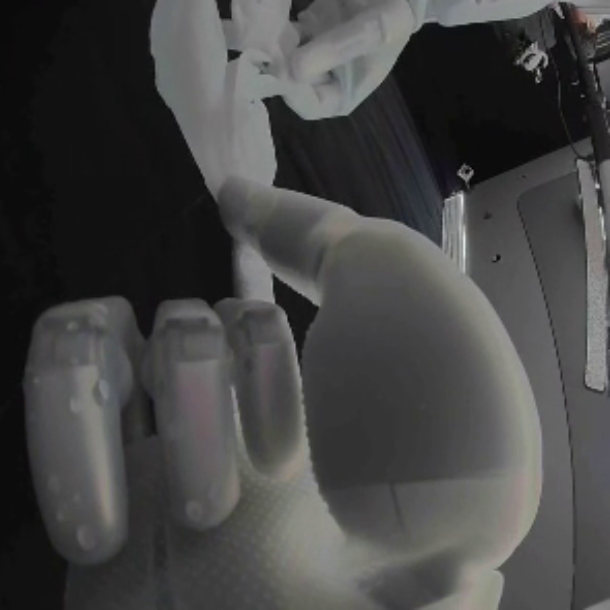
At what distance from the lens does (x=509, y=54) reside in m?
1.441

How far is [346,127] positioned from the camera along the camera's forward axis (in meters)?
1.253

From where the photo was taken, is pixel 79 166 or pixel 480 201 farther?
pixel 480 201

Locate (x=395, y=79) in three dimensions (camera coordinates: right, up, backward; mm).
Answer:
(854, 1659, -2158)

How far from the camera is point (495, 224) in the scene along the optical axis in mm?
2014

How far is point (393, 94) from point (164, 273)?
2.252 meters

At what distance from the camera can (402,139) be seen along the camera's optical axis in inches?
75.92

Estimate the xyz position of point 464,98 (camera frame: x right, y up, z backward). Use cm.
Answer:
(148.3, 149.8, -203.0)

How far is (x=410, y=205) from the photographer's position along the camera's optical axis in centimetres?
182.4

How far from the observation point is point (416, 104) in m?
2.254

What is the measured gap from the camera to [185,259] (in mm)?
559

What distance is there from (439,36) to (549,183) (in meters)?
1.395

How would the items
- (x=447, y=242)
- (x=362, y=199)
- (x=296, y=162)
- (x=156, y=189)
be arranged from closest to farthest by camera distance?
(x=156, y=189) → (x=296, y=162) → (x=362, y=199) → (x=447, y=242)

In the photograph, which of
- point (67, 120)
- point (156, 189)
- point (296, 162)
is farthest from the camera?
point (296, 162)

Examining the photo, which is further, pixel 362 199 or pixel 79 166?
pixel 362 199

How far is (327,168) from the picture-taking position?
1.083m

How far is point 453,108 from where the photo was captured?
84.18 inches

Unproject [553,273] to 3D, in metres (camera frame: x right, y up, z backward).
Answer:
(1.595, 0.122, -1.368)

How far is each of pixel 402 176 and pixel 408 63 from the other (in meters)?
1.113

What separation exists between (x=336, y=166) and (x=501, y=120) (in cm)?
210.5

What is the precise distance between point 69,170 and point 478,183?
3.197 m

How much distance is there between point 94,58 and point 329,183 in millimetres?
887

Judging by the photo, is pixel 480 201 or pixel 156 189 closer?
pixel 156 189
